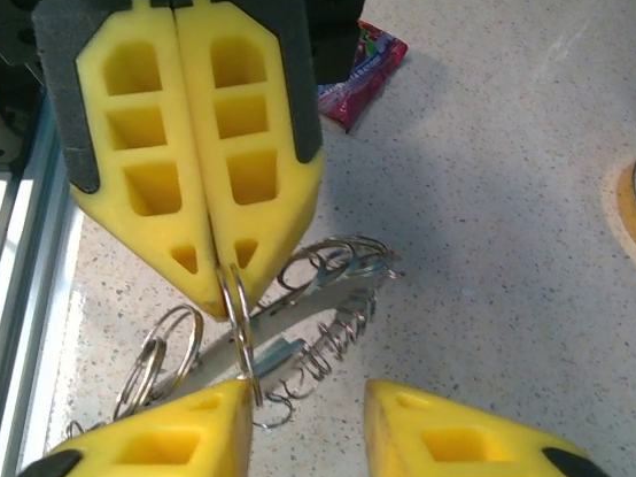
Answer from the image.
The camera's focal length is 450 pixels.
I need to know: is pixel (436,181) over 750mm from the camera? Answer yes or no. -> No
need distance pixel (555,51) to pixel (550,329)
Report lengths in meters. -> 0.346m
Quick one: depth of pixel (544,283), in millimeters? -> 355mm
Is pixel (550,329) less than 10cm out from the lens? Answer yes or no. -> No
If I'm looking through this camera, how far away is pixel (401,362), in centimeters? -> 30.6cm
